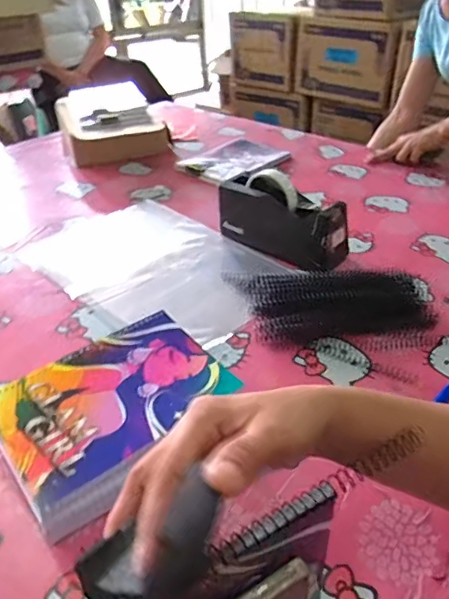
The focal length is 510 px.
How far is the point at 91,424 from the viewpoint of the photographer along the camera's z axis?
0.46 meters

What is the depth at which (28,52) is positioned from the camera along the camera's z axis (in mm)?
1937

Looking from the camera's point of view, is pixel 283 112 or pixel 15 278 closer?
pixel 15 278

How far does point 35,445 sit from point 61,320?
0.821ft

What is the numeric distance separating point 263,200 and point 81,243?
1.018ft

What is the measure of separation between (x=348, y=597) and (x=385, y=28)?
1.80 metres

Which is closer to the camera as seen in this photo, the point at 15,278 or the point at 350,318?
the point at 350,318

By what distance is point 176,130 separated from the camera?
133.8 centimetres

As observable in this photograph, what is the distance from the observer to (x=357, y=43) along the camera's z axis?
1779 mm

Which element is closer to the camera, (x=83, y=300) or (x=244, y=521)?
(x=244, y=521)

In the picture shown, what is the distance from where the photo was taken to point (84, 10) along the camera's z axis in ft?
8.10

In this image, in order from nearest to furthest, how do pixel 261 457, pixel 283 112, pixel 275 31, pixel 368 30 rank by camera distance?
pixel 261 457 < pixel 368 30 < pixel 275 31 < pixel 283 112

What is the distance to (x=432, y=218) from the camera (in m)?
0.85

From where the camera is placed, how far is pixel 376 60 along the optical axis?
1.71 metres

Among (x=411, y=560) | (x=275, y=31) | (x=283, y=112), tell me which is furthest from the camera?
(x=283, y=112)

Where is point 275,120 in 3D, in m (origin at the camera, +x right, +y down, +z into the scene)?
(0.234, -0.816, 2.237)

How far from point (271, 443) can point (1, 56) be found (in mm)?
2047

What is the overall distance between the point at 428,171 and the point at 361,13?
1.02 m

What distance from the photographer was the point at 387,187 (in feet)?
3.08

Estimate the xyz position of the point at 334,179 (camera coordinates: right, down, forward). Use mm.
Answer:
(227, -249, 1020)

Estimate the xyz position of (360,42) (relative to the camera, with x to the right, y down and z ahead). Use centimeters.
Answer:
(50.0, -94.8, 177.4)

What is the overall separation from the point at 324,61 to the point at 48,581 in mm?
1956

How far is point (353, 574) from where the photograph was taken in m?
0.40
